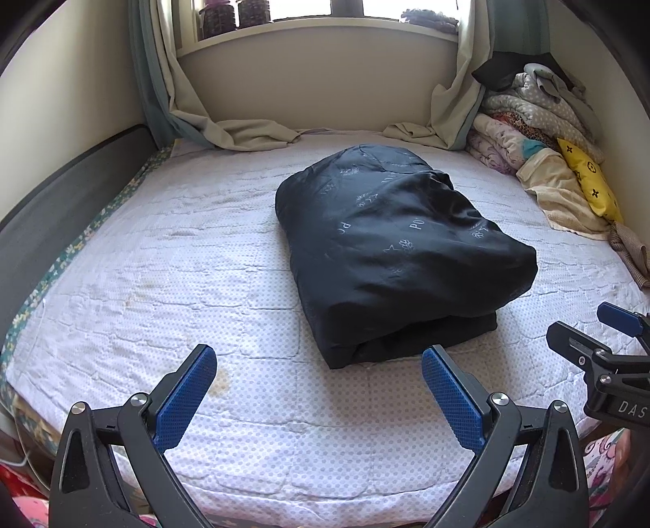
is the spot at pixel (290,85) further away than 340 mm from cam
True or false?
=> True
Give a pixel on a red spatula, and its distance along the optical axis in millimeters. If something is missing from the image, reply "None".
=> None
Depth estimate for the spot at pixel (270,187), please. Answer in millimeters.
=> Looks like 553 mm.
